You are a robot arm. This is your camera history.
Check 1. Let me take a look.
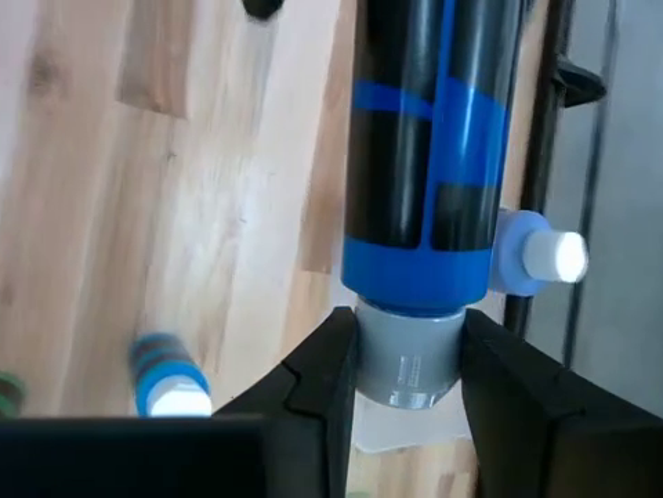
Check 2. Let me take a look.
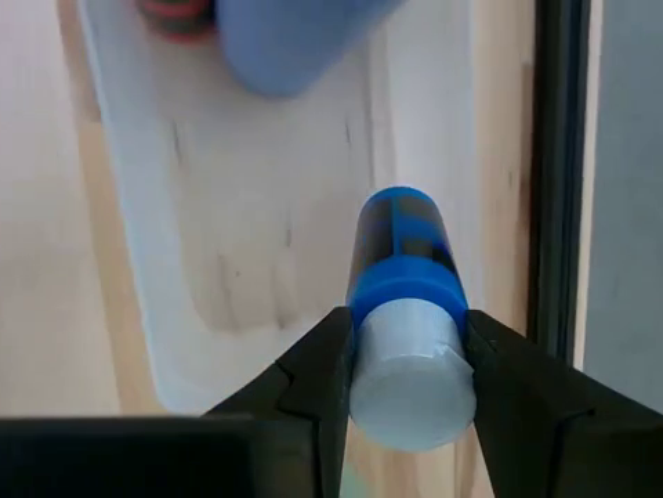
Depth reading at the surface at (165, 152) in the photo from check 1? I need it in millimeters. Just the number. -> 291
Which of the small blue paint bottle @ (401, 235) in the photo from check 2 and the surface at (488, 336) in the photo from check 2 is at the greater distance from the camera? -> small blue paint bottle @ (401, 235) in the photo from check 2
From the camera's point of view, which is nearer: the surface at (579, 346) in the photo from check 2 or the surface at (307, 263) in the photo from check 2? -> surface at (307, 263) in the photo from check 2
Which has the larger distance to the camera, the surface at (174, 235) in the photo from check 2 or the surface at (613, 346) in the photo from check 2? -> surface at (613, 346) in the photo from check 2
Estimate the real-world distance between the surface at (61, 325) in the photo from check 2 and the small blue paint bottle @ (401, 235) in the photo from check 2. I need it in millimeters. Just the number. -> 169
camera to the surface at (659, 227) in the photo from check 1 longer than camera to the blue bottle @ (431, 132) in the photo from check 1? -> Yes.
